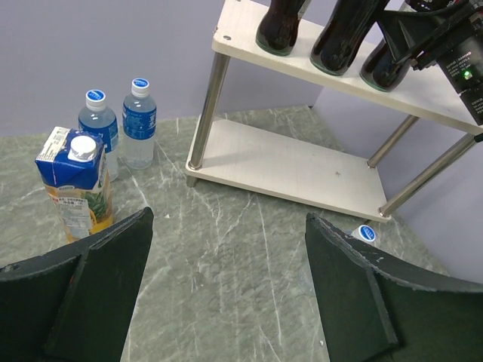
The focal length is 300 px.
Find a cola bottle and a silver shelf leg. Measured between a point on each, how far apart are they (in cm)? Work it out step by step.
Cola bottle: at (277, 32), depth ≈ 41.3 cm
Silver shelf leg: at (466, 142), depth ≈ 51.7 cm
Difference across the image ≈ 37.6 cm
Depth difference = 51.7 - 41.3 = 10.4 cm
Straight-line distance = √(difference across the image² + depth difference²) = √(37.6² + 10.4²) = 39.0 cm
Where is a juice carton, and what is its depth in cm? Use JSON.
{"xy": [71, 160], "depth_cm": 36.7}
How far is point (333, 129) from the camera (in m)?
1.004
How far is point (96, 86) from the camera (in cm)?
63.7
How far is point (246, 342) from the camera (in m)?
0.507
